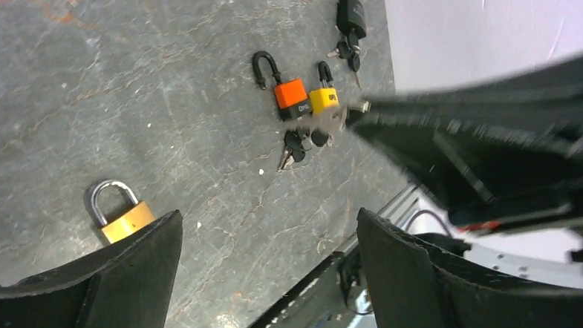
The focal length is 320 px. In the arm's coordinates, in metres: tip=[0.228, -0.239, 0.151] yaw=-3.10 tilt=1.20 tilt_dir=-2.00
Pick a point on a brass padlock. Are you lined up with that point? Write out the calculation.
Brass padlock: at (117, 229)
Spot straight below the gripper: (136, 216)
Error right in the picture ≈ -0.013 m
Error up in the picture ≈ -0.008 m
Picture right, in the arm's axes = (cos(yaw), sin(yaw)) = (cos(-3.10), sin(-3.10)) = (-0.999, -0.042)
Picture up, in the arm's axes = (-sin(yaw), cos(yaw)) = (0.042, -0.999)
Move = error right × picture right + error up × picture up = -0.013 × (-0.999, -0.042) + (-0.008) × (0.042, -0.999) = (0.013, 0.009) m
New position = tip + move = (0.228, -0.239) + (0.013, 0.009) = (0.241, -0.230) m
Length of the move = √(0.013² + 0.009²) = 0.016 m
Lined up (within 0.02 m)? 0.016 < 0.02, so yes
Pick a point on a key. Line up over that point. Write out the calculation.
Key: at (342, 50)
Spot straight below the gripper: (136, 216)
Error right in the picture ≈ 0.318 m
Error up in the picture ≈ 0.253 m
Picture right, in the arm's axes = (cos(yaw), sin(yaw)) = (cos(-3.10), sin(-3.10)) = (-0.999, -0.042)
Picture up, in the arm's axes = (-sin(yaw), cos(yaw)) = (0.042, -0.999)
Move = error right × picture right + error up × picture up = 0.318 × (-0.999, -0.042) + 0.253 × (0.042, -0.999) = (-0.307, -0.266) m
New position = tip + move = (0.228, -0.239) + (-0.307, -0.266) = (-0.079, -0.505) m
Length of the move = √((-0.307)² + (-0.266)²) = 0.406 m
Already lined up (within 0.02 m)? 0.406 ≥ 0.02, so no
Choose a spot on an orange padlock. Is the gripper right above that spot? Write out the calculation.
Orange padlock: at (290, 92)
Spot straight below the gripper: (136, 216)
Error right in the picture ≈ 0.171 m
Error up in the picture ≈ 0.140 m
Picture right, in the arm's axes = (cos(yaw), sin(yaw)) = (cos(-3.10), sin(-3.10)) = (-0.999, -0.042)
Picture up, in the arm's axes = (-sin(yaw), cos(yaw)) = (0.042, -0.999)
Move = error right × picture right + error up × picture up = 0.171 × (-0.999, -0.042) + 0.140 × (0.042, -0.999) = (-0.165, -0.147) m
New position = tip + move = (0.228, -0.239) + (-0.165, -0.147) = (0.063, -0.386) m
Length of the move = √((-0.165)² + (-0.147)²) = 0.221 m
Lined up (within 0.02 m)? 0.221 ≥ 0.02, so no
